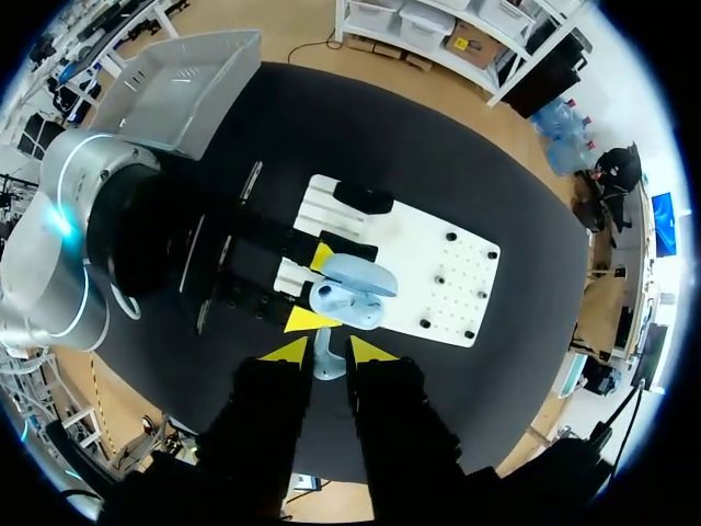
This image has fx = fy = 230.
[request] Estimate the camera's range to the open blue earbud case at (x=353, y=295). Answer in centimeters.
[reply] 14.1 cm
[request] Compare the white board at (x=438, y=274) with the surface at (x=375, y=307): which one is closer to the camera?
[reply] the surface at (x=375, y=307)
[request] Measure the white board at (x=438, y=274) to the open blue earbud case at (x=353, y=295), straight line. Answer in centimeters.
[reply] 19.1 cm
